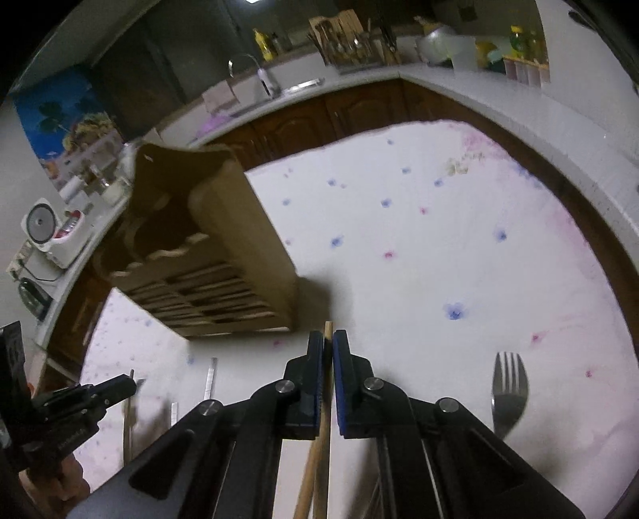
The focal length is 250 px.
Give me the range from the camera to the spot at pixel (x=160, y=387). Measure in inches. Leave out the unit. 8.2
Distance of the spot at pixel (x=431, y=238) from the lens? Measure in inches. Leave out the unit. 8.5
the camera and the spot at pixel (x=501, y=166) less than 18 inches apart? yes
Looking at this photo, is the spot at pixel (x=235, y=223) or the spot at pixel (x=326, y=264) farther from where the picture was taken? spot at pixel (x=326, y=264)
Camera distance of the spot at pixel (x=167, y=301)? Measure in inches. Leave out the unit. 7.0
What is the distance between the camera and the spot at pixel (x=130, y=200)? Measure in inches. Leave out the unit. 6.6
Compute the norm of the vector from the spot at pixel (x=326, y=264) to the spot at pixel (x=431, y=238). Measure in inches. Leave out the unit. 4.2
how far is the spot at pixel (x=167, y=301) from the spot at pixel (x=235, y=223) in real life
Measure in inches. Leave out the unit. 4.0
